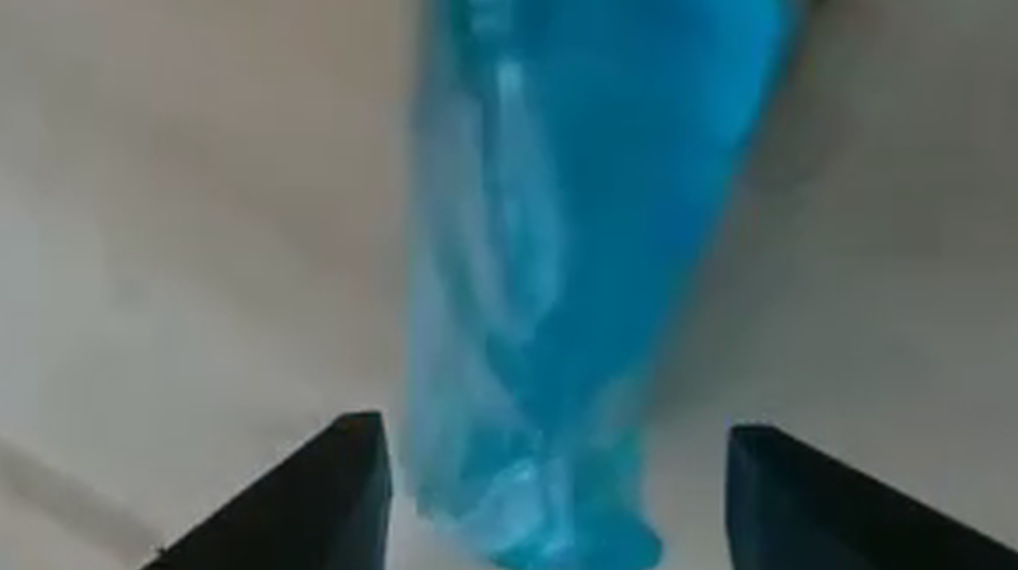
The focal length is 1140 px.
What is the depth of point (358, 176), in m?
0.13
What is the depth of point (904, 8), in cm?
9.9
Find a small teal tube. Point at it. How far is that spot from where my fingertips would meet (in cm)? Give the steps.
Where the fingertips would meet: at (559, 468), depth ≈ 11.0 cm
Small teal tube: at (571, 229), depth ≈ 9.6 cm
Ahead = object depth - fingertip depth = 9.6 - 11.0 = -1.4 cm
Right of the fingertips ≈ 0.0 cm
Down from the fingertips ≈ -2.3 cm
Straight-line distance = √(ahead² + right² + down²) = √((-1.4)² + 0.0² + (-2.3)²) = 2.7 cm
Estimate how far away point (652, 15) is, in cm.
8.9
